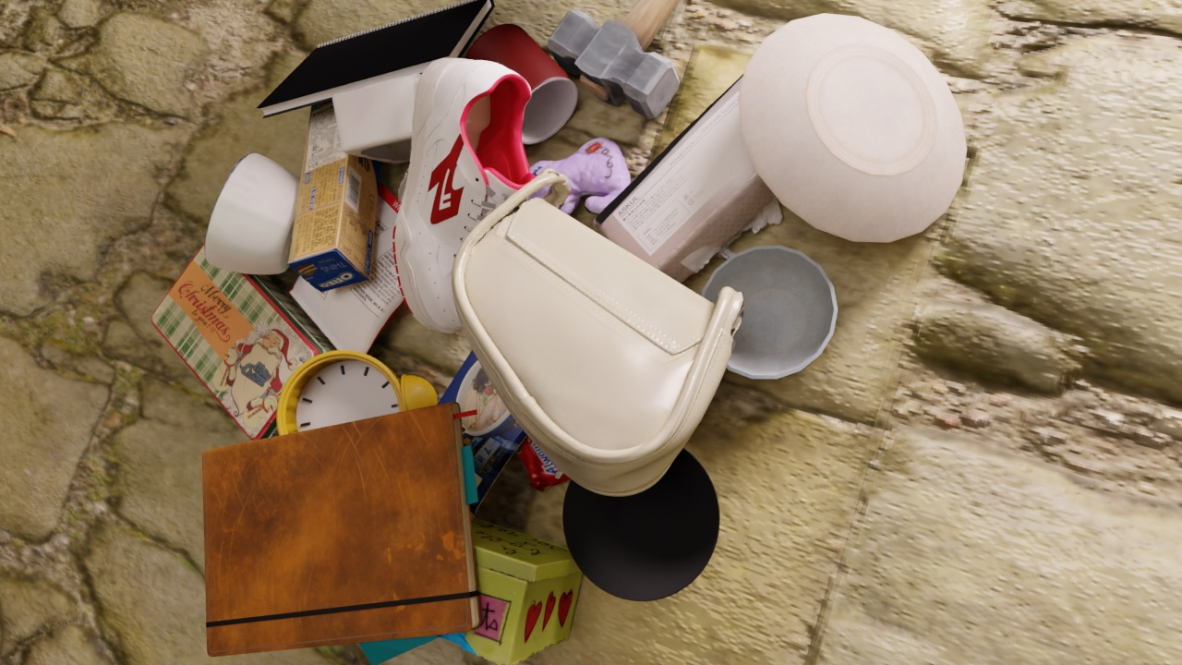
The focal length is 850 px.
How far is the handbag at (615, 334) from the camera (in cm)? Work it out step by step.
Opposite edges: (456, 255), (702, 419)
True span ≈ 22.5 cm
Apparent span = √((702 − 456)² + (419 − 255)²) = 296 px
Distance = focal length × true span ÷ apparent span = 850 × 22.5 ÷ 296 = 64.6 cm
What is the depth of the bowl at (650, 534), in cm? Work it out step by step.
Opposite edges: (570, 553), (720, 510)
True span ≈ 12.2 cm
Apparent span = √((720 − 570)² + (553 − 510)²) = 156 px
Distance = focal length × true span ÷ apparent span = 850 × 12.2 ÷ 156 = 66.5 cm
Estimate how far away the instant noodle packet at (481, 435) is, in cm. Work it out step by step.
Opposite edges: (472, 353), (482, 499)
True span ≈ 12.2 cm
Apparent span = √((482 − 472)² + (499 − 353)²) = 146 px
Distance = focal length × true span ÷ apparent span = 850 × 12.2 ÷ 146 = 71.0 cm
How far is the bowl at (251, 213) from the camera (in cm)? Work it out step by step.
Opposite edges: (251, 153), (251, 274)
True span ≈ 11.6 cm
Apparent span = 274 − 153 = 121 px
Distance = focal length × true span ÷ apparent span = 850 × 11.6 ÷ 121 = 81.5 cm
